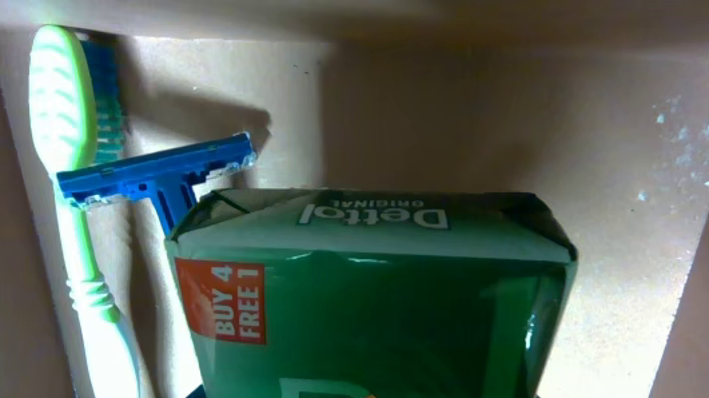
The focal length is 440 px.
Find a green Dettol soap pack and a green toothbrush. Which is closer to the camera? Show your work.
Green Dettol soap pack: at (373, 299), depth ≈ 5.5 cm
Green toothbrush: at (75, 114), depth ≈ 9.3 cm
Comparison: 5.5 < 9.3
Closer: green Dettol soap pack
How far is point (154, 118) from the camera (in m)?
0.11
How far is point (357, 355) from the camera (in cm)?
5.8
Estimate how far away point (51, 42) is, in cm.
9.0
